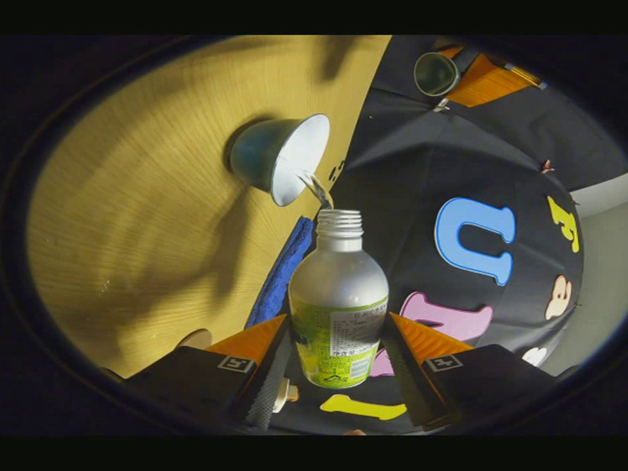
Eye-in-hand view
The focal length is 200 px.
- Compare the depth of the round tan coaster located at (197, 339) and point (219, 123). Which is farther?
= round tan coaster located at (197, 339)
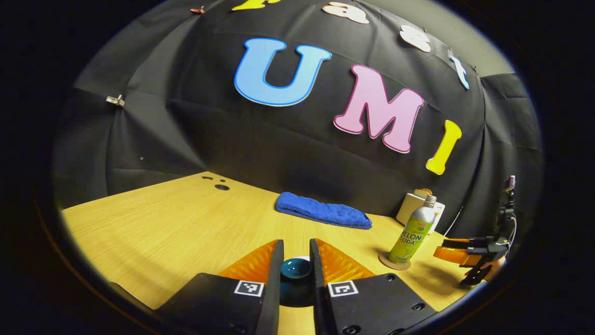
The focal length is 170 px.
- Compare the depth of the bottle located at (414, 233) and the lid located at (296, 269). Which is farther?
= bottle
